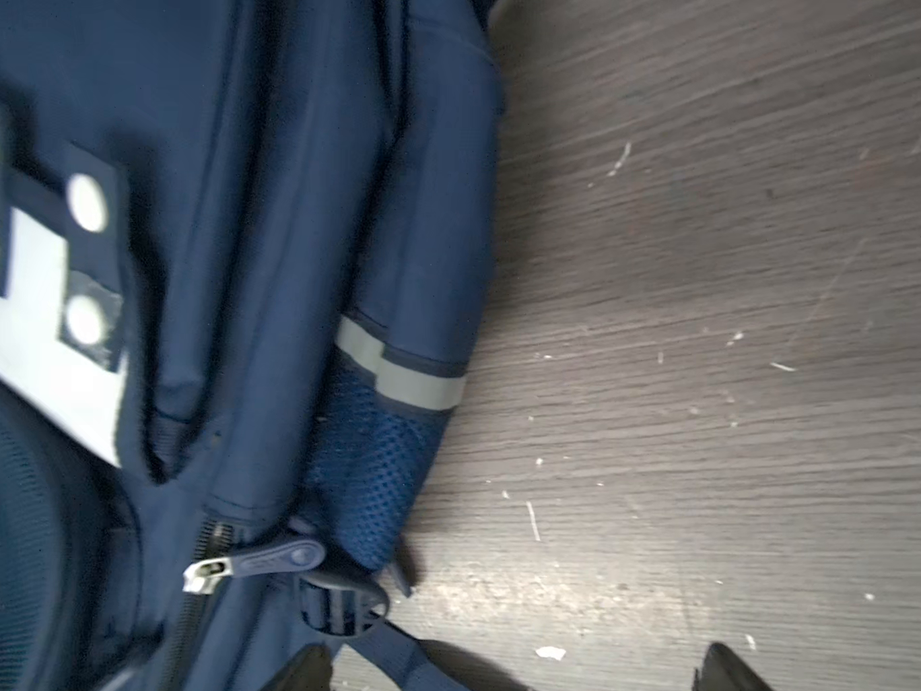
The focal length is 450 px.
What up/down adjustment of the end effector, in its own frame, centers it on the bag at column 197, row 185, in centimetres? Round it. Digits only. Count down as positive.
-8
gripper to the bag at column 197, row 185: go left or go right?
left
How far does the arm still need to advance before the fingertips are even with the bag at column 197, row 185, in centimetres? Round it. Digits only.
8
